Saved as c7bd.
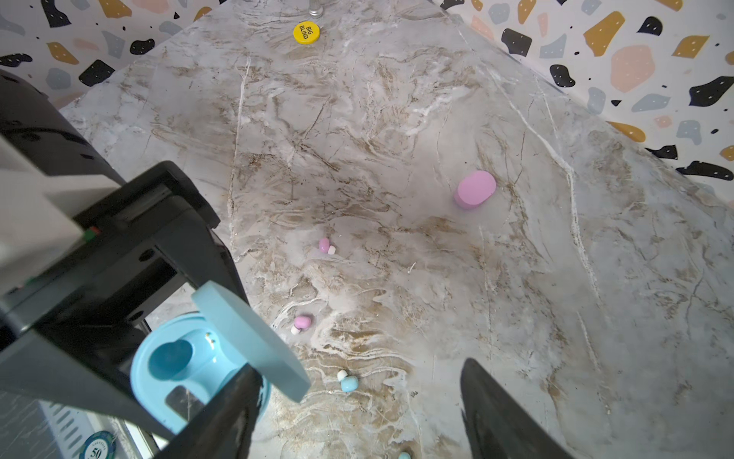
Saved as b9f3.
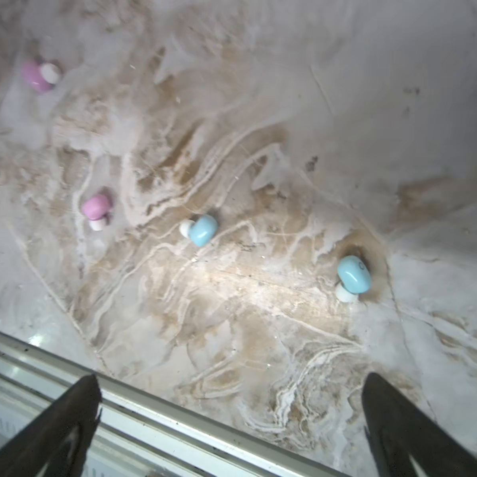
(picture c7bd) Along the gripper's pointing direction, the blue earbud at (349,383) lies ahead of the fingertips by 5.3 inches.
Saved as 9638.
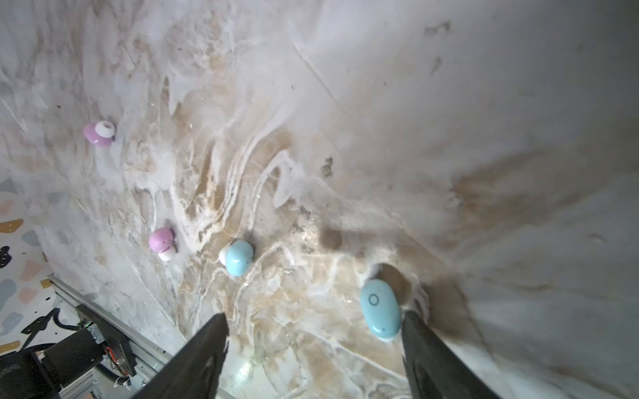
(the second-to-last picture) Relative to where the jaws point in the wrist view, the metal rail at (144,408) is 6.2 inches down.
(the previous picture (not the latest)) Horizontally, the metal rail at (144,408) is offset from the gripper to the left.
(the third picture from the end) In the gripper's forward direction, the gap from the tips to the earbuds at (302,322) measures 7.2 inches.
